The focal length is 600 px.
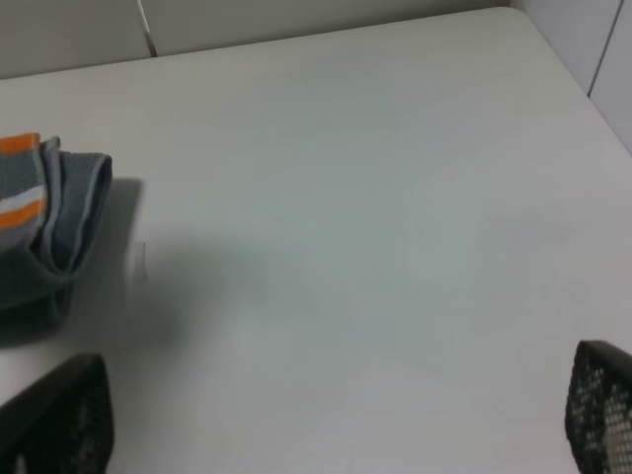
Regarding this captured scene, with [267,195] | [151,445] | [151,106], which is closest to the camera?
[151,445]

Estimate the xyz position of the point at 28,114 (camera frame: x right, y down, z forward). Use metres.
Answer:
(-0.291, -0.124, 0.609)

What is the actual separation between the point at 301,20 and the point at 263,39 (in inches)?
1.91

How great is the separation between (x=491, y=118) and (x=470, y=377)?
0.275 m

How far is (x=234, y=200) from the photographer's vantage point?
20.39 inches

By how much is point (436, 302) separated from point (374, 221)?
92 mm

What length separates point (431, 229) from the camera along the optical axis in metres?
0.486

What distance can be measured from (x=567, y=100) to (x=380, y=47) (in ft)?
0.660

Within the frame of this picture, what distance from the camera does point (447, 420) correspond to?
382 millimetres

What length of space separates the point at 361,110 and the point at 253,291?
0.234 m

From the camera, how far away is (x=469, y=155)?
541 millimetres

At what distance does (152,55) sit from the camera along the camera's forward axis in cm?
67.4

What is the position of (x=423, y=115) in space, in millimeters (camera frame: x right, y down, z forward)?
(101, -118, 581)

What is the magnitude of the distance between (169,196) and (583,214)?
0.345 m

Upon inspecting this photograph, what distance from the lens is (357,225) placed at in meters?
0.493

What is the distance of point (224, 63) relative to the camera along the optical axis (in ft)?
2.141

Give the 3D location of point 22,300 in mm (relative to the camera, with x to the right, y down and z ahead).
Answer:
(-204, 44, 419)

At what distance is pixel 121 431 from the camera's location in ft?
1.275

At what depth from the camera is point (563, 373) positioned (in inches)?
15.60

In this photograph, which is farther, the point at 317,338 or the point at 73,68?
the point at 73,68

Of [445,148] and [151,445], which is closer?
[151,445]

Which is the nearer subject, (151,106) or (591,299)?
(591,299)

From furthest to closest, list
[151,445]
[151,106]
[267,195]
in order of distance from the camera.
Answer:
[151,106] > [267,195] > [151,445]
